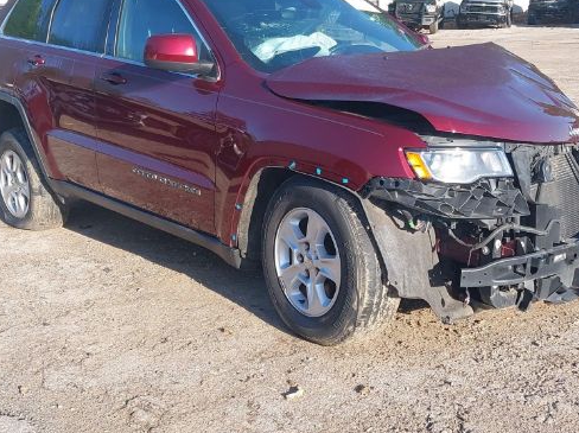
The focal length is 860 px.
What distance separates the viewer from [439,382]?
396 centimetres

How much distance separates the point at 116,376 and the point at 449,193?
180 cm

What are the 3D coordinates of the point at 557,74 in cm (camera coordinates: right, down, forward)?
(484, -258, 1552)

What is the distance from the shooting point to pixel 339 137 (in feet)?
13.2

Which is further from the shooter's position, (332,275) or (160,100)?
(160,100)

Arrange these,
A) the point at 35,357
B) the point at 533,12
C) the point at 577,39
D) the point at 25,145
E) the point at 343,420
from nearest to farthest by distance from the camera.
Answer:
1. the point at 343,420
2. the point at 35,357
3. the point at 25,145
4. the point at 577,39
5. the point at 533,12

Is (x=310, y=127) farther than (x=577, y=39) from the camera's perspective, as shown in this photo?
No

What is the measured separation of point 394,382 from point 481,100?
4.55ft

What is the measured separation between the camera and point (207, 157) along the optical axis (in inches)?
185

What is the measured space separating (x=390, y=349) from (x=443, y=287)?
491 mm

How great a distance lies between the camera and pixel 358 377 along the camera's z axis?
4.03 meters

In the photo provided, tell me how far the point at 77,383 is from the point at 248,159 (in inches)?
54.4

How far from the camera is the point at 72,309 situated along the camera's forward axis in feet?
16.6

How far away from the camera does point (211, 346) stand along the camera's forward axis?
444 cm

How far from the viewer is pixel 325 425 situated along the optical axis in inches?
143

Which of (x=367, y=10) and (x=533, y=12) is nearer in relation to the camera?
(x=367, y=10)

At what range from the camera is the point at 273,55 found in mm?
4687

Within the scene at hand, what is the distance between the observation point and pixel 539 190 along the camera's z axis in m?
4.02

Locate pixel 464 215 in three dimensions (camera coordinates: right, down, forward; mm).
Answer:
(777, -6, 3825)

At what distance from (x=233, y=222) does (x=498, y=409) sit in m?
1.70

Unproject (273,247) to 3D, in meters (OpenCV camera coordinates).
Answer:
(-0.08, 0.16, 4.46)

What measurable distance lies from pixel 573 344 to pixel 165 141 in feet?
8.10

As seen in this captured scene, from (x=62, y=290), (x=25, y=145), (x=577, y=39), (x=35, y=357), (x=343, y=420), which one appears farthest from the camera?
(x=577, y=39)
